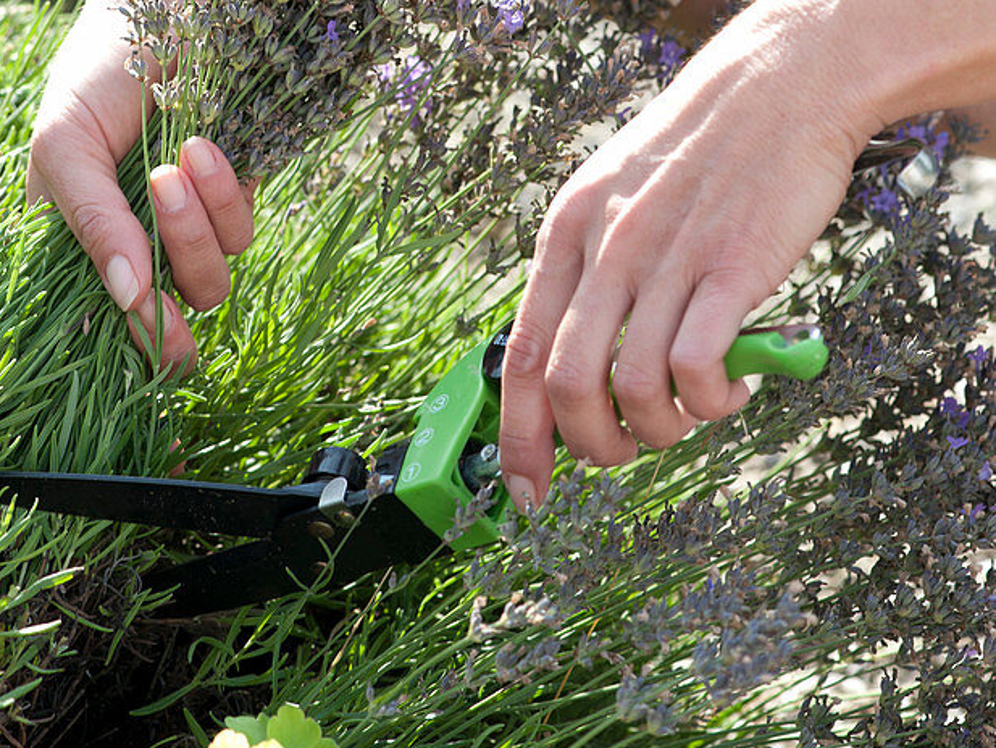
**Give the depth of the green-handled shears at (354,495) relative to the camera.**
I'd estimate 71.4 cm.

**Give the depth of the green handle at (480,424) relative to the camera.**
I'd estimate 73.3 cm.

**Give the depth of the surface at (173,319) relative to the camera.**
I'd estimate 74.9 cm.

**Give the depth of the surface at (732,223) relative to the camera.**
I'd estimate 67.6 cm.

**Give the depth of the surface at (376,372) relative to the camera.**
I'd estimate 83.4 cm.

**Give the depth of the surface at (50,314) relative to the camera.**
I'd estimate 74.7 cm.

